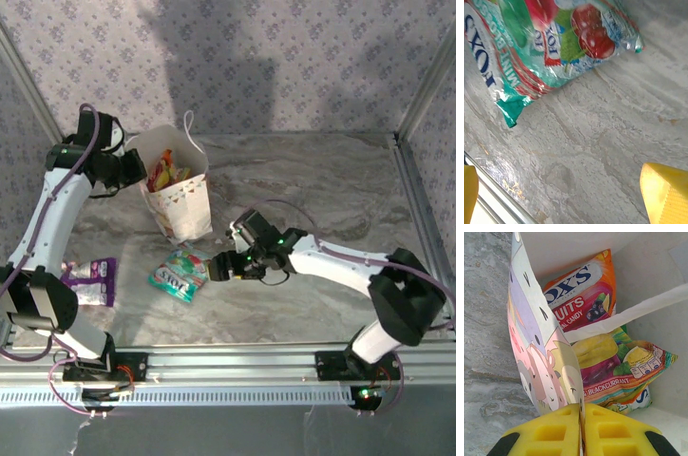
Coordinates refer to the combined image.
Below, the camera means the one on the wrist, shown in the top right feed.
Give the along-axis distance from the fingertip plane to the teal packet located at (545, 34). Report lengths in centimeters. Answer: About 7.8 cm.
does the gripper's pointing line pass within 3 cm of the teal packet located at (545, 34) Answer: No.
